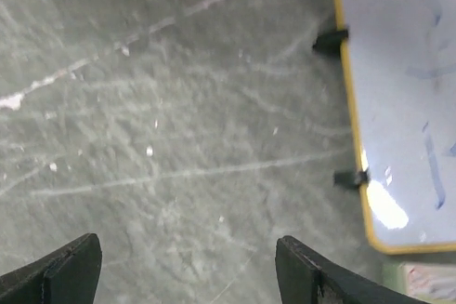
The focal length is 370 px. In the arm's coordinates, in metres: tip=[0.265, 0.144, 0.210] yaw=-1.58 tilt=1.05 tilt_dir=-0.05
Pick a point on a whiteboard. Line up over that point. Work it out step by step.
Whiteboard: at (416, 55)
Spot straight below the gripper: (185, 251)
Error right in the picture: about 0.213 m
Error up in the picture: about 0.180 m
Picture right, in the arm's axes = (cos(yaw), sin(yaw)) = (cos(-1.58), sin(-1.58)) = (-0.009, -1.000)
Picture up, in the arm's axes = (-sin(yaw), cos(yaw)) = (1.000, -0.009)
Move = error right * picture right + error up * picture up = 0.213 * (-0.009, -1.000) + 0.180 * (1.000, -0.009) = (0.178, -0.215) m
Goal = tip + move = (0.265, 0.144) + (0.178, -0.215) = (0.443, -0.071) m
Length of the move = sqrt(0.178^2 + (-0.215)^2) = 0.279 m
Lined up before the move (within 0.02 m)? 0.279 >= 0.02, so no
